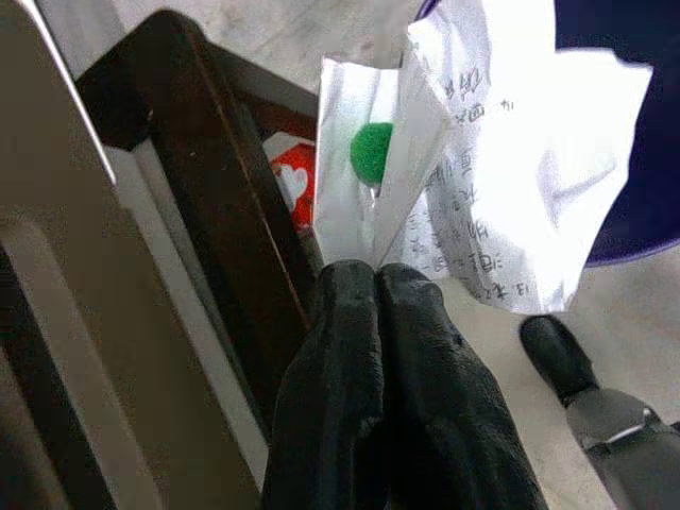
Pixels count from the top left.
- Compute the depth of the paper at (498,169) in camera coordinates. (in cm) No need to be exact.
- It's 10 cm away.
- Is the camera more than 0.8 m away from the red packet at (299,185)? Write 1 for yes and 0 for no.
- 0
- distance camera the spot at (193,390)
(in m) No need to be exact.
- Roughly 0.17 m from the viewpoint.
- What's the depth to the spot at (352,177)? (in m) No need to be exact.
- Close to 0.13 m.
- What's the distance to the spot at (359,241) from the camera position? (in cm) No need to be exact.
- The camera is 13 cm from the spot at (359,241).
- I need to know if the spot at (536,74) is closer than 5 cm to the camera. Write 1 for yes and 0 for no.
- 0
